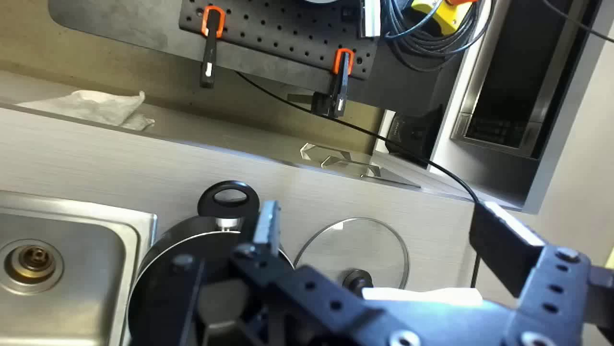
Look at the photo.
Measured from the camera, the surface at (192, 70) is 137.8 centimeters away.
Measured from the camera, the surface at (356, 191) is 64.5 centimeters away.
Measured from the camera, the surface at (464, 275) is 76.8 centimeters away.
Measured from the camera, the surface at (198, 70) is 138.4 centimeters away.
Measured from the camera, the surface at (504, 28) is 111.6 centimeters away.
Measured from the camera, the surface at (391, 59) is 60.4 centimeters away.
